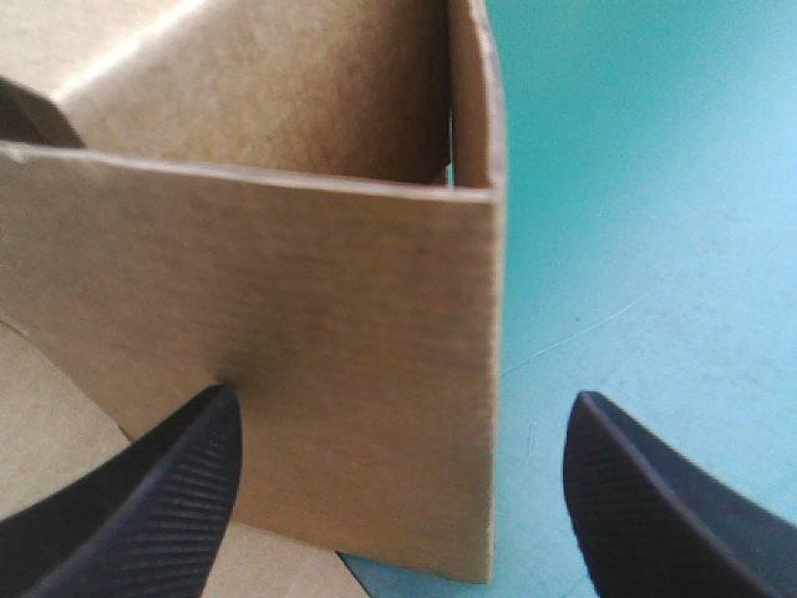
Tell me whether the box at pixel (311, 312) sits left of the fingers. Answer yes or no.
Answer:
yes
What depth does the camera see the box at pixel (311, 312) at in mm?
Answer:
The depth is 97 mm.
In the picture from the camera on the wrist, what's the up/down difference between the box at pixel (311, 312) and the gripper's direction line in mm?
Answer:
Approximately 33 mm up.
